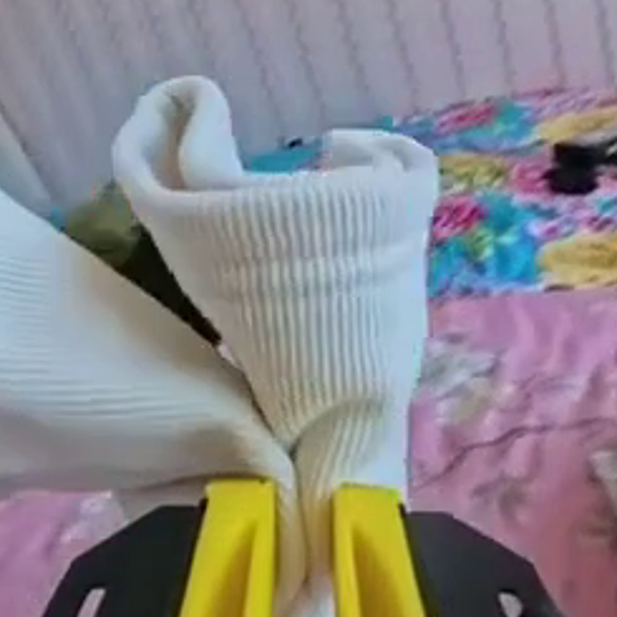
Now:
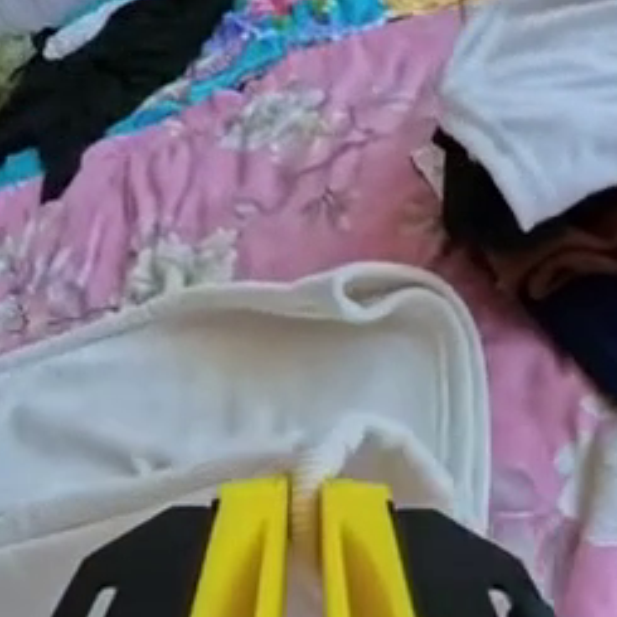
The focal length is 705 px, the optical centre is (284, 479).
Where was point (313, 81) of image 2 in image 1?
[478, 340]
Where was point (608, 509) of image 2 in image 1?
out of view
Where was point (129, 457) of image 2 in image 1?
out of view
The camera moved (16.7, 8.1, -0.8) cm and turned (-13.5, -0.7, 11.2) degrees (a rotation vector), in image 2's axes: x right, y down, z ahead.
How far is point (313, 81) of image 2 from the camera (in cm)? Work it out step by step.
In image 1: (478, 340)
Lens distortion: too large to triangulate
Estimated depth ≈ 82.1 cm
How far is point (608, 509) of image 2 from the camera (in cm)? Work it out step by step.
In image 1: out of view, so can't triangulate
Estimated depth ≈ 39.0 cm
